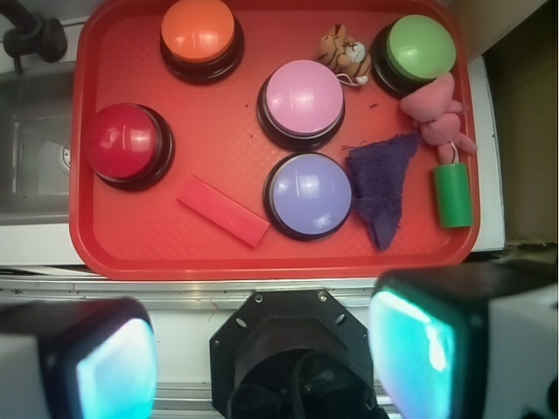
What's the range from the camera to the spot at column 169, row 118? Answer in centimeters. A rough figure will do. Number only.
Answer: 29
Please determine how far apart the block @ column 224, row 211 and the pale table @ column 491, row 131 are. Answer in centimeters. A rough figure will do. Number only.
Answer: 30
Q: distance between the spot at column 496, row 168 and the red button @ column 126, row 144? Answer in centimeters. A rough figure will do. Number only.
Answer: 37
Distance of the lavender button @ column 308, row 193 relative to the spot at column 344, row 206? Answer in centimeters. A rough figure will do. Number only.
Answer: 4
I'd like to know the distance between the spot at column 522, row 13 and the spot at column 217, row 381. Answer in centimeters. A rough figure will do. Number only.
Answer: 43
